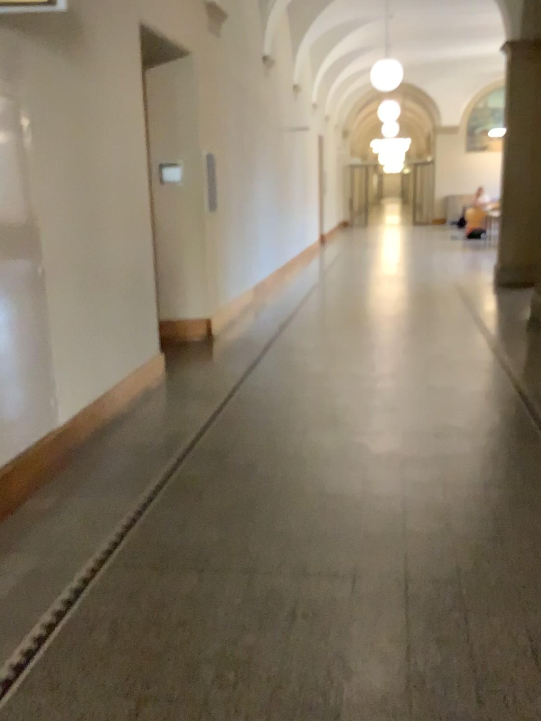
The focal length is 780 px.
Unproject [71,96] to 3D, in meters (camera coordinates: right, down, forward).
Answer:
(-1.15, -1.52, 4.52)

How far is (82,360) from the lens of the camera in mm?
4711

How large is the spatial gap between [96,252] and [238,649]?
3054mm

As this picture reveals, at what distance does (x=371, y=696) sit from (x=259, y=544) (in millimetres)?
1098

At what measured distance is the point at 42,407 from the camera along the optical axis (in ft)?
13.7

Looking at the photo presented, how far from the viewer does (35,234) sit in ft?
13.3

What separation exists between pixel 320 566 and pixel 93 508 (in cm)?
121

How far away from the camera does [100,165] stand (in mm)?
5009

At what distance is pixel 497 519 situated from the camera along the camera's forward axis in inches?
137

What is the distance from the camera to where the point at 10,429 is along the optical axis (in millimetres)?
3805

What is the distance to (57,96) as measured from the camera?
4.34 meters

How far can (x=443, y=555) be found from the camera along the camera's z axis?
3149 millimetres

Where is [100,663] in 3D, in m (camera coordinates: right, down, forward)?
(-0.54, 0.97, 2.49)

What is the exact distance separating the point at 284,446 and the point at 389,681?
222 centimetres

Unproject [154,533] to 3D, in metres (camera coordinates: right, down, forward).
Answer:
(-0.51, 0.76, 3.42)

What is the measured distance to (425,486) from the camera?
3857 mm
